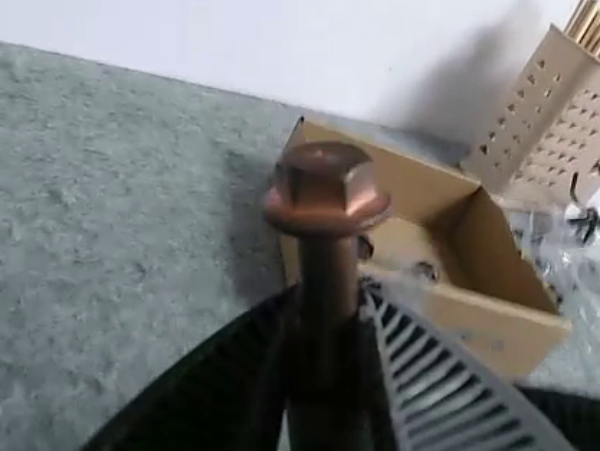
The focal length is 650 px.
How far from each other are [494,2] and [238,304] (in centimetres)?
44.8

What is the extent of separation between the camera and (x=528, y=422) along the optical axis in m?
0.084

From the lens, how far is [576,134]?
0.661m

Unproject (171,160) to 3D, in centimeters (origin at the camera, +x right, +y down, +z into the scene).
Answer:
(-7.8, -4.0, 40.4)

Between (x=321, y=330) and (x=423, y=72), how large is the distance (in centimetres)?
55.5

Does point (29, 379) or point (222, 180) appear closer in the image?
point (29, 379)

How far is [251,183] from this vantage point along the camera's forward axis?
424 mm

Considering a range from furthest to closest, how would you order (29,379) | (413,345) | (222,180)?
(222,180), (29,379), (413,345)

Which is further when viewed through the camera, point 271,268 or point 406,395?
point 271,268

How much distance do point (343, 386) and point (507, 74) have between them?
2.096 ft

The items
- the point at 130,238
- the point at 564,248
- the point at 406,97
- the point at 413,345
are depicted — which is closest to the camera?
the point at 413,345

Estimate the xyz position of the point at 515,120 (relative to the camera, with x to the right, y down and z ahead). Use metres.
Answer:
(0.228, -0.111, 0.667)

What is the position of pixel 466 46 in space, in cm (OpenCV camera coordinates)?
(16.7, -17.9, 63.3)

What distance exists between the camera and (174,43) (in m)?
0.484

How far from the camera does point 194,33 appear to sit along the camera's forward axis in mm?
487

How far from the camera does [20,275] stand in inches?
11.05

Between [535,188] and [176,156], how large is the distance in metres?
0.439

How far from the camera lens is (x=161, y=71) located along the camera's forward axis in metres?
0.492

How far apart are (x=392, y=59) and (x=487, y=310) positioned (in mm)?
338

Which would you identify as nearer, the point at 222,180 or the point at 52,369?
the point at 52,369

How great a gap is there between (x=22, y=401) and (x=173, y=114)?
257mm

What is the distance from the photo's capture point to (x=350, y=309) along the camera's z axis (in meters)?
0.115

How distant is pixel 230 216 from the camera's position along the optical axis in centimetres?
38.2
